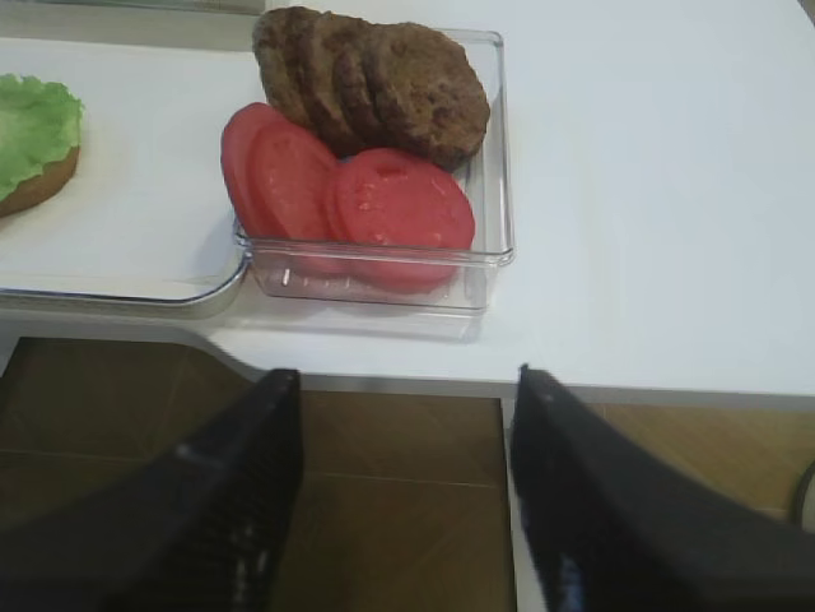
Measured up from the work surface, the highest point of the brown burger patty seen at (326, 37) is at 2.8 inches.
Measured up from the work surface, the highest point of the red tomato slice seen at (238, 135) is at 2.8 inches.
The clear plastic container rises 1.9 inches from the work surface.
